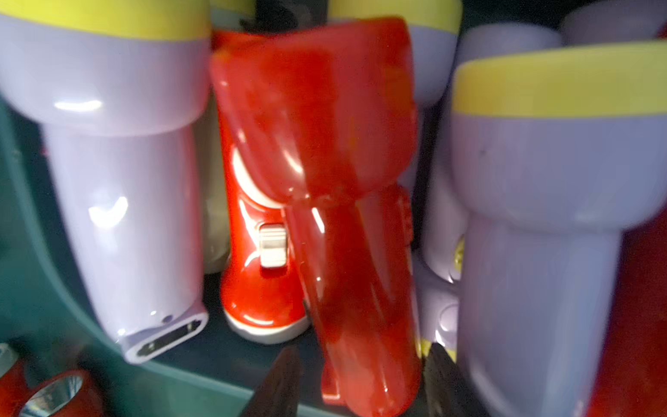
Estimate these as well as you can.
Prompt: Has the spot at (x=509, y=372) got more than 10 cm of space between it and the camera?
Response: No.

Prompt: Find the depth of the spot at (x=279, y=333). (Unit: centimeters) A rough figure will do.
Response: Approximately 12 cm.

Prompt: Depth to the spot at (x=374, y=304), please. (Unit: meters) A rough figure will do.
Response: Approximately 0.08 m.

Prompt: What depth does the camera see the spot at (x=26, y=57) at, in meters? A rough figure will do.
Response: Approximately 0.07 m.

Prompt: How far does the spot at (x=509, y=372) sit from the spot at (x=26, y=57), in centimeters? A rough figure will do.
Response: Approximately 13 cm.

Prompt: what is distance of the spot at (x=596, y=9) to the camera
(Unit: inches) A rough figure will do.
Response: Approximately 3 in.

